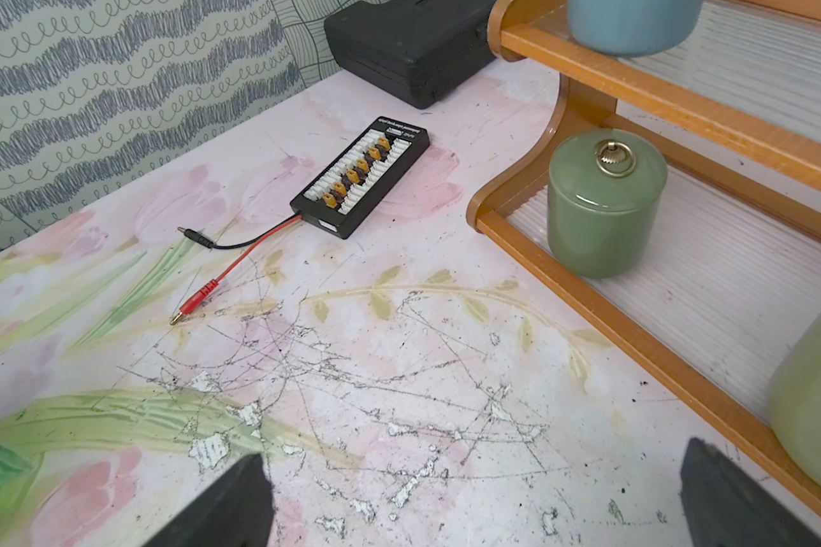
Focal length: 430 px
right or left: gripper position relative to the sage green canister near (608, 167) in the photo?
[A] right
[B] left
B
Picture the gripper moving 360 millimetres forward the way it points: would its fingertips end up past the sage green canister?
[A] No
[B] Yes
B
